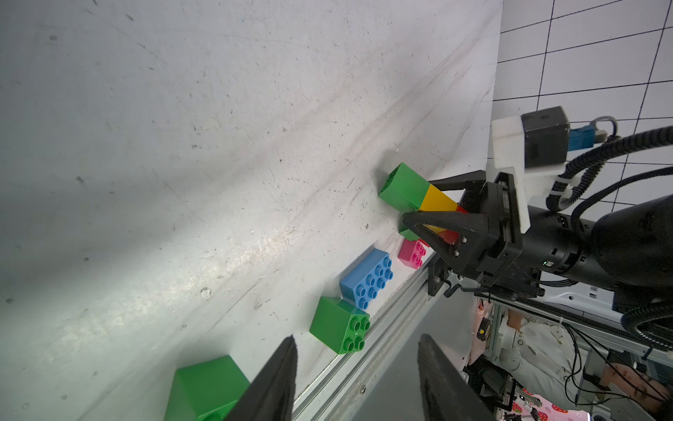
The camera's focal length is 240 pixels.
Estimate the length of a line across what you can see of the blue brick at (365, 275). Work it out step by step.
Physical size ≈ 3.8 cm
Edge pixels: (355, 267), (381, 288)
Size in the image = √((381 - 355)² + (288 - 267)²) = 33 px
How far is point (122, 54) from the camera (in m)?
0.102
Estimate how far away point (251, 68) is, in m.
0.143
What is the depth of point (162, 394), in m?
0.136
